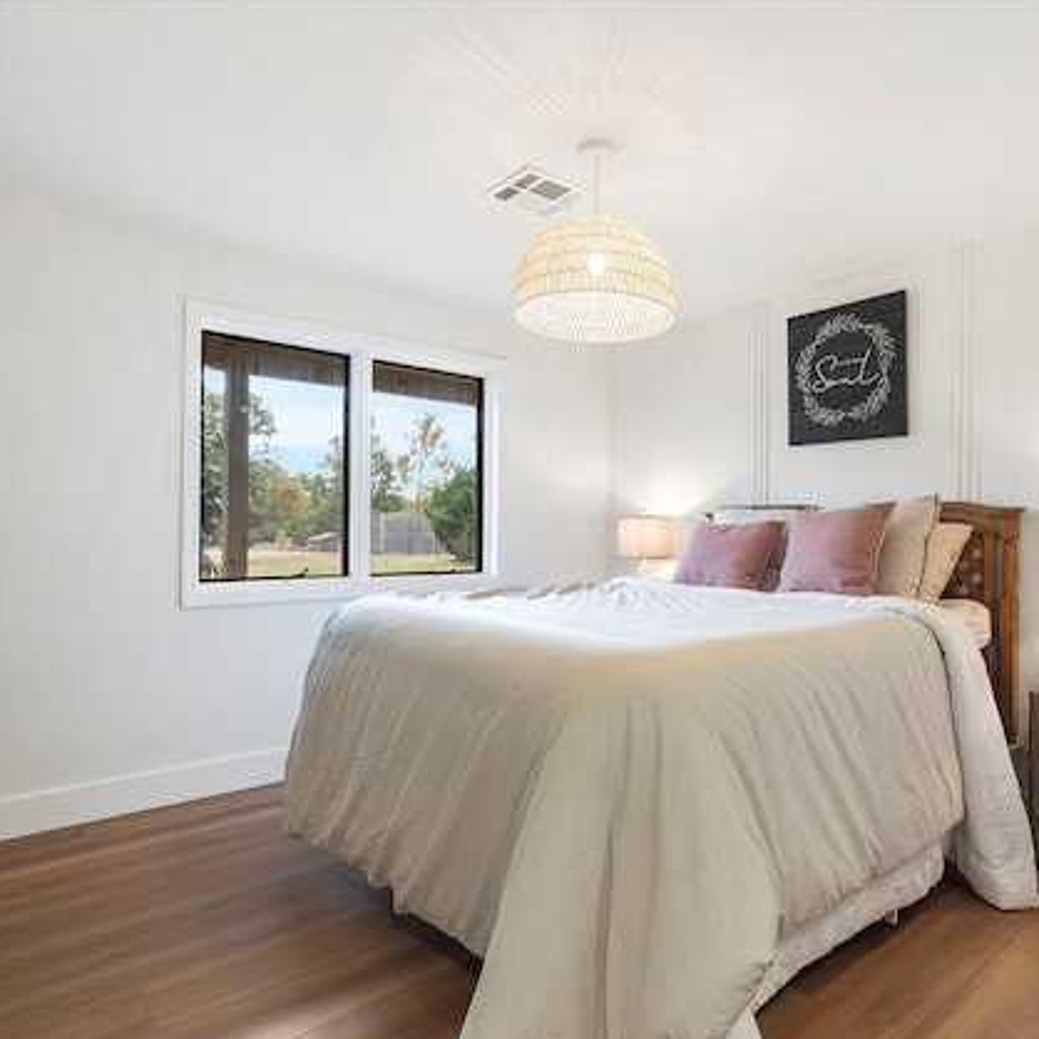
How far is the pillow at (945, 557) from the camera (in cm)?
284.0
